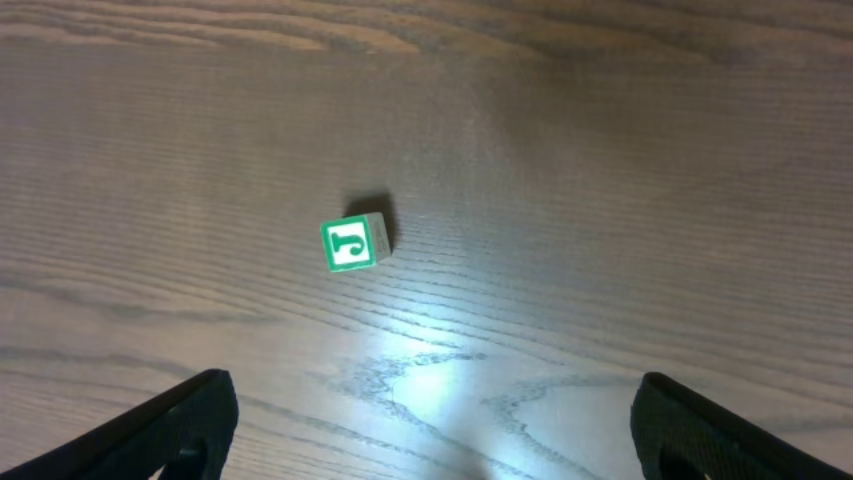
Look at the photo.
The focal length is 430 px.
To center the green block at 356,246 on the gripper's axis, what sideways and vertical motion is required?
41 mm to the left, 39 mm down.
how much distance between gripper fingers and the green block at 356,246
Roughly 160 mm.
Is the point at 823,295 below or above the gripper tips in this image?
Above.
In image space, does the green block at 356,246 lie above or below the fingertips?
Above.
